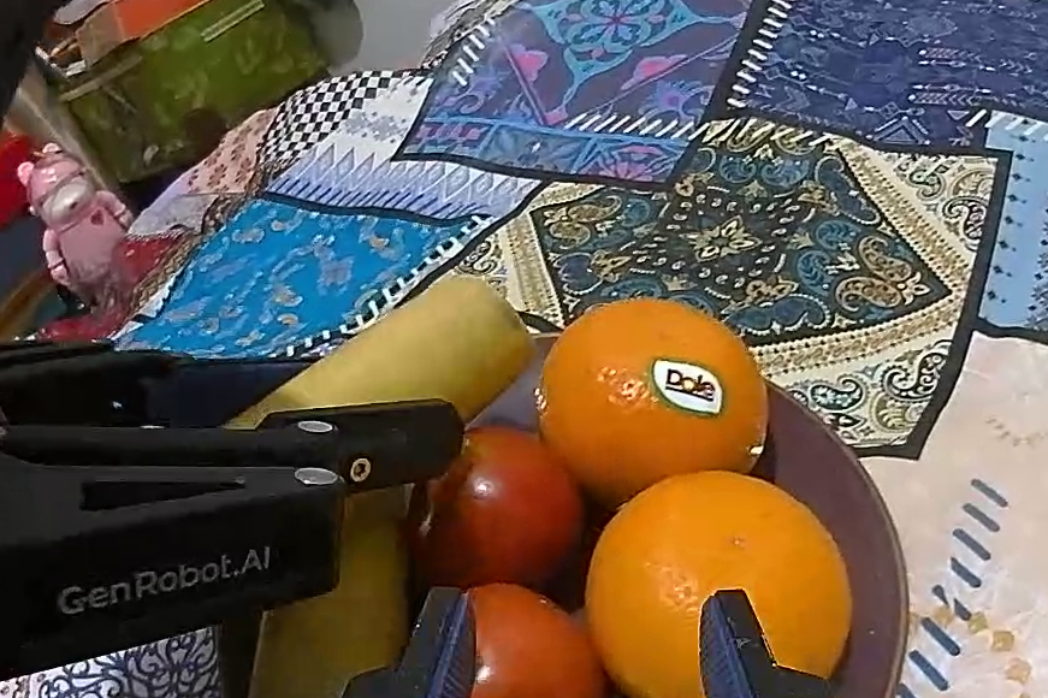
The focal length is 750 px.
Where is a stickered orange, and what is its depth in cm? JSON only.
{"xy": [650, 400], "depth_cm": 19.2}
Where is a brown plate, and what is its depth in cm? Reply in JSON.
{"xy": [878, 598], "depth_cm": 18.4}
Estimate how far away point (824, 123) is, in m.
0.34
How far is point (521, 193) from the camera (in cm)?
39.6
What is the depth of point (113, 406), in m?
0.15
